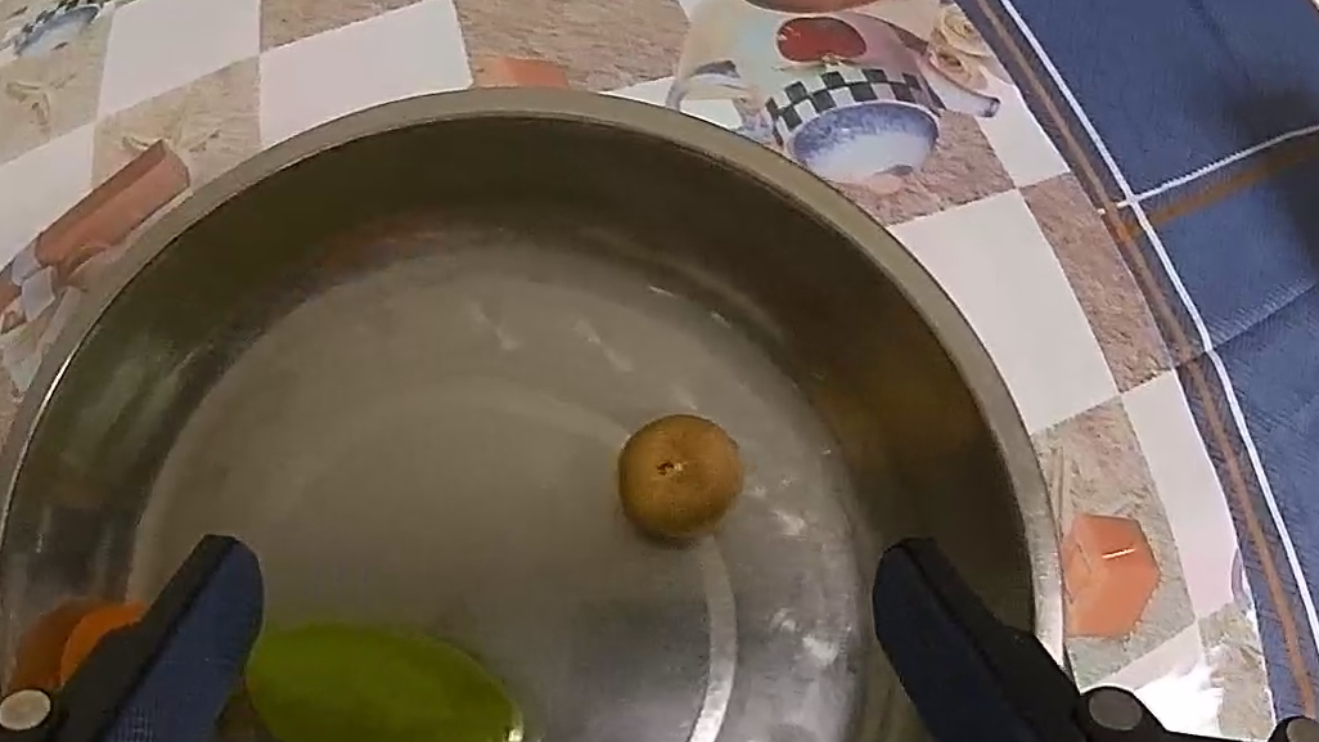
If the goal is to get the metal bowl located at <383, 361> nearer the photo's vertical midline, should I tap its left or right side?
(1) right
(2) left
(2)
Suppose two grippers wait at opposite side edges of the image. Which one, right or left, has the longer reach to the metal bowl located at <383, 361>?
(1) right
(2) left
(1)
